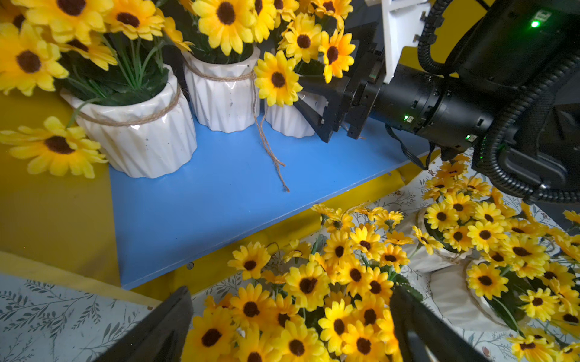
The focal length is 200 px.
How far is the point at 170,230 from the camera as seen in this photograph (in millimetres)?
192

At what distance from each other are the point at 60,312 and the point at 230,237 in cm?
26.0

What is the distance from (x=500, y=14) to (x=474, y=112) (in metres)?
0.068

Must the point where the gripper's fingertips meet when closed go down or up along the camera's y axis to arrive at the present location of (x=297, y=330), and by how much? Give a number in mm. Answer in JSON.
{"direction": "down", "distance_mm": 51}

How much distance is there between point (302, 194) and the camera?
0.238 m

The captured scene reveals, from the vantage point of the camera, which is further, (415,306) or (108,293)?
(108,293)

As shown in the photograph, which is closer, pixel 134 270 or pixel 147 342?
pixel 147 342

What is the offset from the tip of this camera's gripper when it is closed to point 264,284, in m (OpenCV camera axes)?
(-0.026, 0.048, 0.109)

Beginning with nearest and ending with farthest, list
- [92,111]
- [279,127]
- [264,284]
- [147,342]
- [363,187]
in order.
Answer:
1. [147,342]
2. [92,111]
3. [264,284]
4. [279,127]
5. [363,187]

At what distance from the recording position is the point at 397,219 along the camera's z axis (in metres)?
0.275

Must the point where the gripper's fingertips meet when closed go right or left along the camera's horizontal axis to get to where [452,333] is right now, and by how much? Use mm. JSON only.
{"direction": "right", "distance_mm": 53}

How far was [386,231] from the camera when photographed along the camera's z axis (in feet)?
0.918

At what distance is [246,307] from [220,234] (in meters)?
0.066

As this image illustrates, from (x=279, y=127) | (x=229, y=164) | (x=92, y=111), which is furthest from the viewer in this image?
(x=279, y=127)

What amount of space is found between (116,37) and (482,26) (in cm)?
27.6

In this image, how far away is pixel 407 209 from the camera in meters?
0.427

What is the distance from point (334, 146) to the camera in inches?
11.42

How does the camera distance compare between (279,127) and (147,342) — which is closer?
(147,342)

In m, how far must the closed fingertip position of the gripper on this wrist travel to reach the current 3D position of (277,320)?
0.101

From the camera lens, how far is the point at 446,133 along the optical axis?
19.8cm

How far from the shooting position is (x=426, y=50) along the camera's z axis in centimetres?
17.0

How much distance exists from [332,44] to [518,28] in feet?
0.400

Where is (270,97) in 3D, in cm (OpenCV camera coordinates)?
(-1.6, -6.5, 17.0)

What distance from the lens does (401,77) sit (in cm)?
18.8

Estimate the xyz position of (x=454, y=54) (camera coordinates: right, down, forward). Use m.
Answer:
(0.147, -0.106, 0.180)

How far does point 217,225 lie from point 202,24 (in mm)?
154

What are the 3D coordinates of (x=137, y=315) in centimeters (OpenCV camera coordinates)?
(-20.0, 16.6, 26.6)
